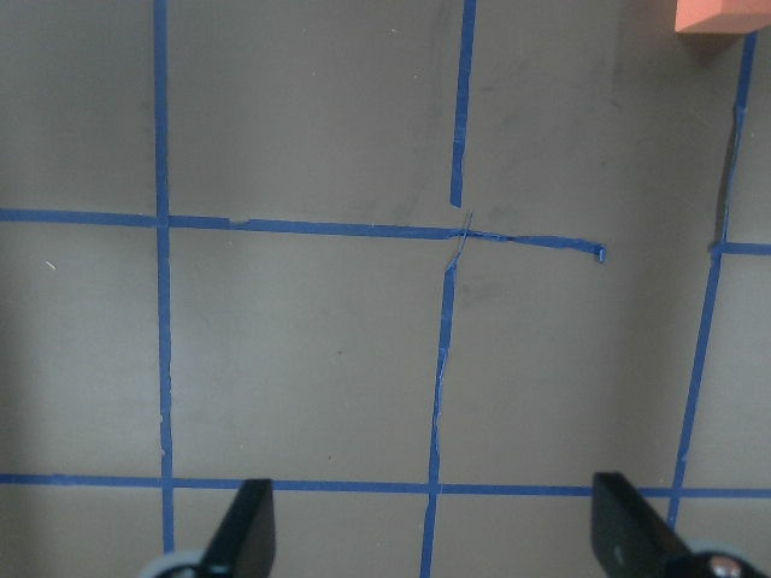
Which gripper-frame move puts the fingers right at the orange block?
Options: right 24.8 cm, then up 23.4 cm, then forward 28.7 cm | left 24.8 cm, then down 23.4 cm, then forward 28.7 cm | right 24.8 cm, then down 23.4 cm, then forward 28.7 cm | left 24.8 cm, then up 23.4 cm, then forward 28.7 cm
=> right 24.8 cm, then up 23.4 cm, then forward 28.7 cm
